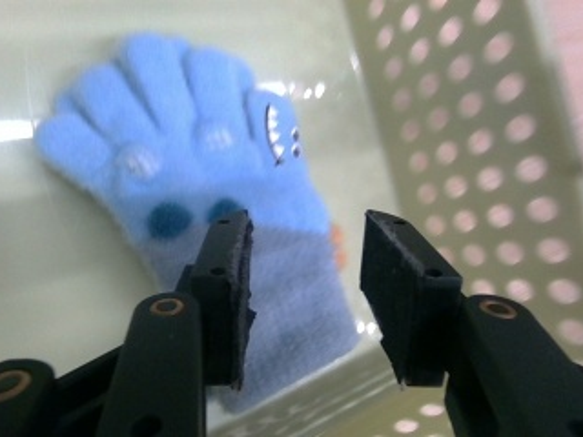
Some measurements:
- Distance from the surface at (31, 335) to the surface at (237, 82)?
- Approx. 119 mm
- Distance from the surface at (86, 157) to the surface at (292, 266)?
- Approx. 78 mm
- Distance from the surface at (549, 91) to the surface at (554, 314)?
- Approx. 81 mm
